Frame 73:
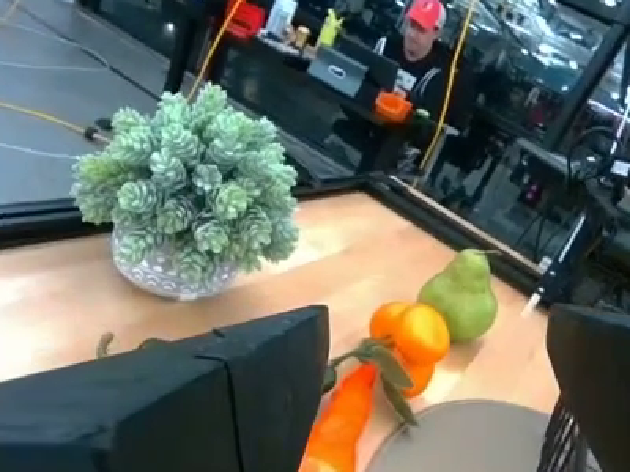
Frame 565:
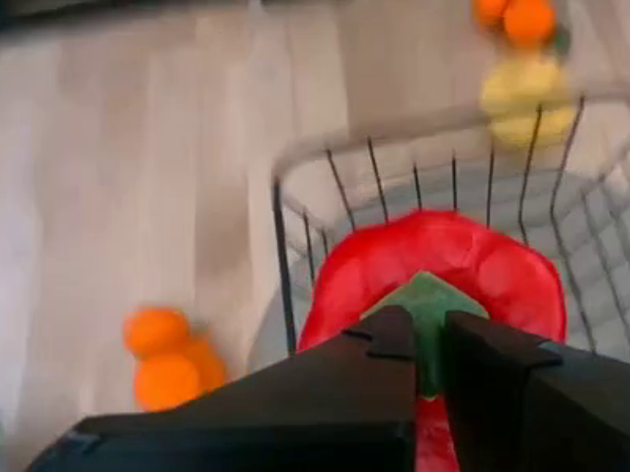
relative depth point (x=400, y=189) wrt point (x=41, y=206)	-8 centimetres
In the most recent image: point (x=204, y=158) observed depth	48 centimetres
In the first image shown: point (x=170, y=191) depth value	33 centimetres
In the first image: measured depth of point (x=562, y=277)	68 centimetres
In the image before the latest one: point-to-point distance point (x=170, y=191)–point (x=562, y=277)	57 centimetres
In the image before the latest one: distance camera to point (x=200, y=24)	282 centimetres
